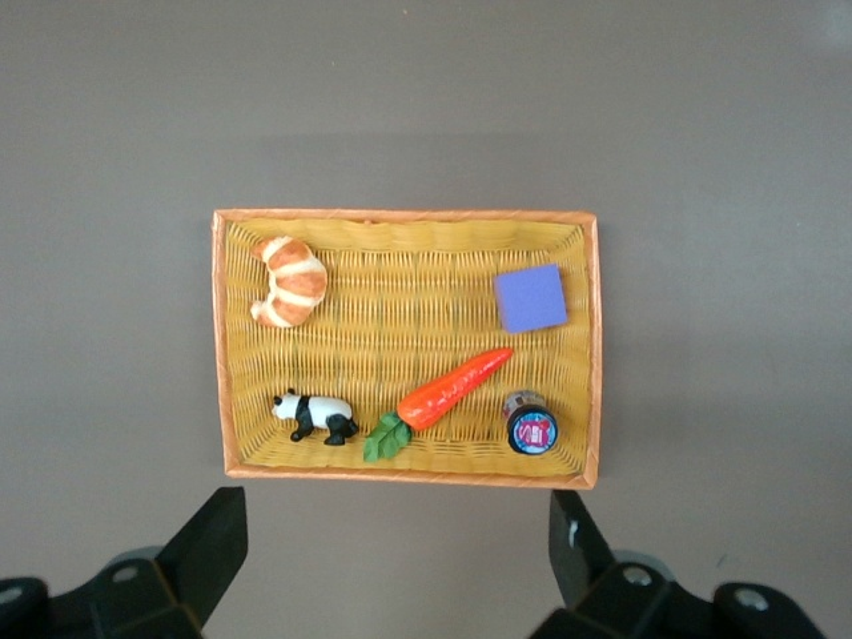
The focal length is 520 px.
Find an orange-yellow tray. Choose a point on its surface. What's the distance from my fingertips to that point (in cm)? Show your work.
Where the fingertips would meet: at (397, 520), depth ≈ 16.4 cm
Orange-yellow tray: at (398, 214), depth ≈ 52.3 cm
Ahead = object depth − fingertip depth = 52.3 − 16.4 = 35.9 cm
Right of the fingertips ≈ -2.2 cm
Down from the fingertips ≈ -17.4 cm
Total distance = √(ahead² + right² + down²) = √(35.9² + (-2.2)² + (-17.4)²) = 40.0 cm
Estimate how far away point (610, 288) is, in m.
0.581
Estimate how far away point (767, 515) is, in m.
0.590
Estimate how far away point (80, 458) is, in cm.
62.5
